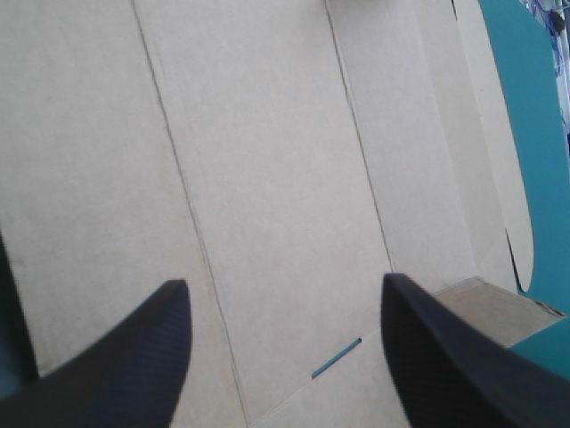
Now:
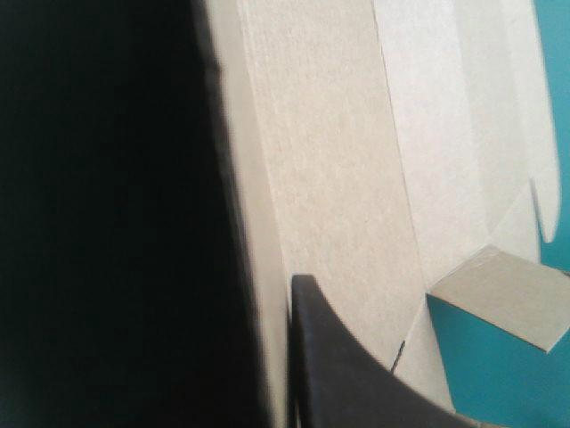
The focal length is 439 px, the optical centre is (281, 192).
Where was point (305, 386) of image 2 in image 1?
on the gripper
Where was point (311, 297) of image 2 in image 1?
on the gripper
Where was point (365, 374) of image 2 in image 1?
on the gripper
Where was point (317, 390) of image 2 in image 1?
on the gripper
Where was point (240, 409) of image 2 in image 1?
on the gripper
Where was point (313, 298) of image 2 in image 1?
on the gripper
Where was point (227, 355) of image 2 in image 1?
on the gripper
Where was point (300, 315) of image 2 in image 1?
on the gripper
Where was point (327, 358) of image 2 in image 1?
on the gripper
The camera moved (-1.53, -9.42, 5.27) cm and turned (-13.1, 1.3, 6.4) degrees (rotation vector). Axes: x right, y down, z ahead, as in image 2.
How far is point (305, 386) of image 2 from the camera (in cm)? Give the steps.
Same point in image 1: it moves with the camera, so can't triangulate
Estimated depth ≈ 7.1 cm
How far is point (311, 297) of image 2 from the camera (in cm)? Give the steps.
Same point in image 1: it moves with the camera, so can't triangulate
Estimated depth ≈ 10.2 cm
